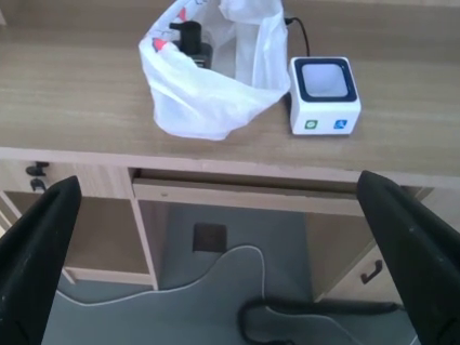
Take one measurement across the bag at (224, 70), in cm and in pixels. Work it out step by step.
Actual span ≈ 20.4 cm
Opposite edges: (143, 70), (286, 70)
Span in the image = 286 - 143 = 143 px
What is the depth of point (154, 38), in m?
0.45
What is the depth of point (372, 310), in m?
1.06
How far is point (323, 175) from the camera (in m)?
0.50
